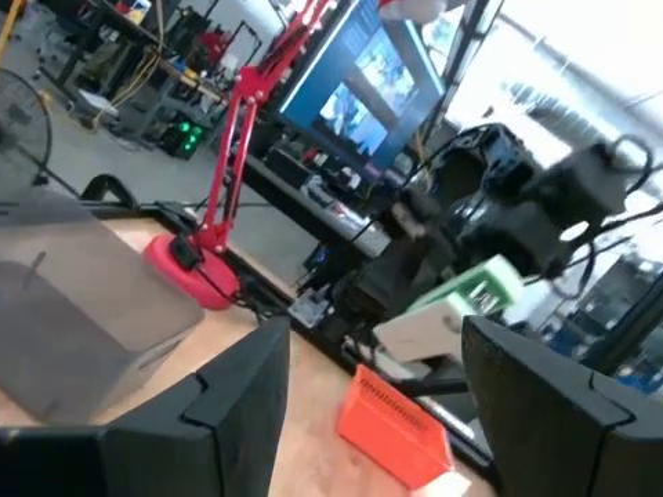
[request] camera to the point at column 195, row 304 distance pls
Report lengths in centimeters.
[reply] Roughly 41.2 centimeters from the viewpoint.
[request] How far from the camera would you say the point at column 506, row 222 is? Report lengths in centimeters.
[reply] Maybe 36.8 centimeters.
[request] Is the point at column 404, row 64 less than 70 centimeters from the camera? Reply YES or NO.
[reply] NO
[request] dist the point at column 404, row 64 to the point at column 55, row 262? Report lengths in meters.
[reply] Around 1.093 meters.
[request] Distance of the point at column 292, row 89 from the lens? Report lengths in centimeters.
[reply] Around 101.1 centimeters.
